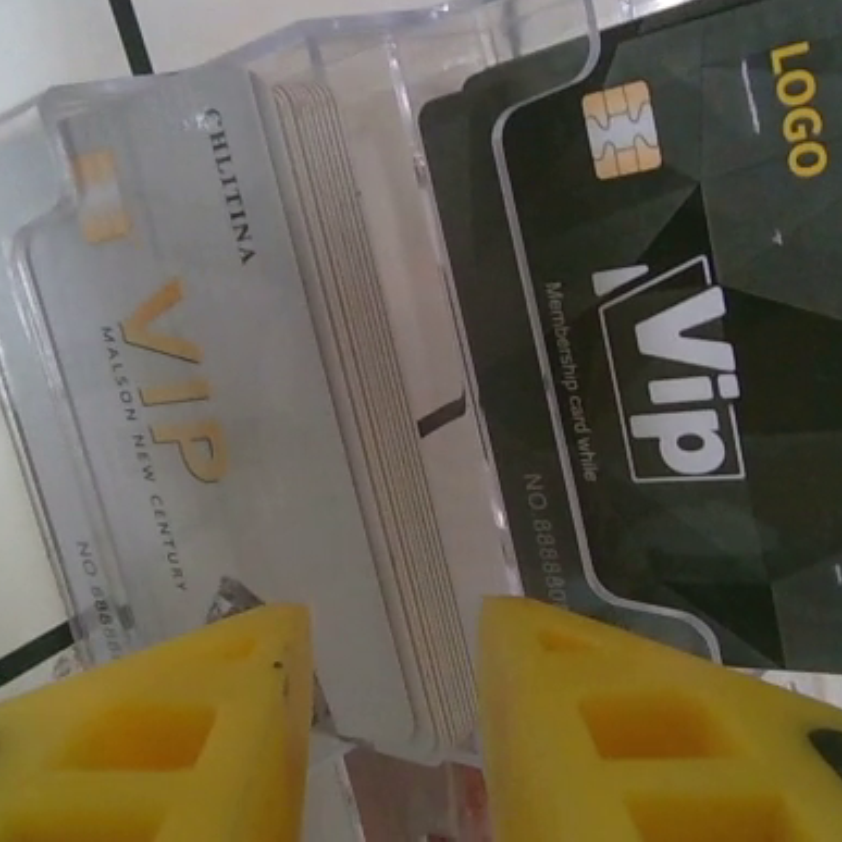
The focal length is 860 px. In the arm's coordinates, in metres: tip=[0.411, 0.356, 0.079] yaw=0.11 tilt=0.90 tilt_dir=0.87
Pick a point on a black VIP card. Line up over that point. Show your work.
Black VIP card: at (706, 344)
Spot straight below the gripper: (372, 639)
Gap right in the image ≈ 0.023 m
Gap up in the image ≈ 0.032 m
Image right, in the arm's axes = (cos(yaw), sin(yaw)) = (cos(0.11), sin(0.11)) = (0.994, 0.110)
Image up, in the arm's axes = (-sin(yaw), cos(yaw)) = (-0.110, 0.994)
Move = gap right · image right + gap up · image up = 0.023 · (0.994, 0.110) + 0.032 · (-0.110, 0.994) = (0.019, 0.034) m
Target = tip + move = (0.411, 0.356) + (0.019, 0.034) = (0.430, 0.390) m
Distance to move = √(0.019² + 0.034²) = 0.039 m
Lined up before the move (within 0.02 m)? 0.039 ≥ 0.02, so no
